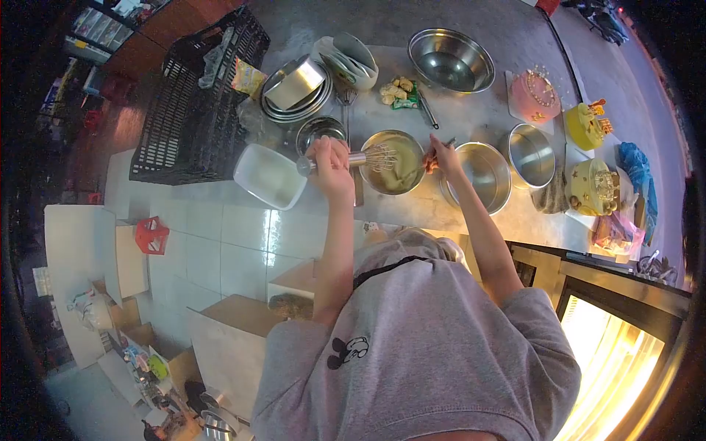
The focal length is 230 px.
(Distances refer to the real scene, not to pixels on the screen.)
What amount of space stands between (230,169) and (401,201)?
1.614 ft

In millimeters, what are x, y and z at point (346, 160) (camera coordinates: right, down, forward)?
(-10, -93, 301)

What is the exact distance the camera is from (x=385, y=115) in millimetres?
581

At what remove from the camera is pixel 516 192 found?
0.55m

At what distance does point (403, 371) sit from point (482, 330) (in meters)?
0.10

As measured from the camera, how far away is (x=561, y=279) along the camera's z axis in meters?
0.59

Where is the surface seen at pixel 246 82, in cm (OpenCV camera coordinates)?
(-32.6, -44.2, 52.1)

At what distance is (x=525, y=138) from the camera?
0.53 m

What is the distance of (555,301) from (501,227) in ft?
1.69

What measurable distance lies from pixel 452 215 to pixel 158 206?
2.19 metres

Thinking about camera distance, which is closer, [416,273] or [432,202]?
[416,273]

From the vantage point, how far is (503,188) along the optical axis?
20.18 inches

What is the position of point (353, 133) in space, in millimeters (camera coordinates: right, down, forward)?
(-2, -263, 595)

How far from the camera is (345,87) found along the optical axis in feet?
1.91

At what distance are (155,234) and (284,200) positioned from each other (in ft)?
6.20

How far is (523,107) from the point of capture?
0.51m

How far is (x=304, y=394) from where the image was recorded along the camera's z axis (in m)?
0.17

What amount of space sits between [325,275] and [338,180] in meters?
0.15

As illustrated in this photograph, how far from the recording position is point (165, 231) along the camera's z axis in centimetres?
148.4
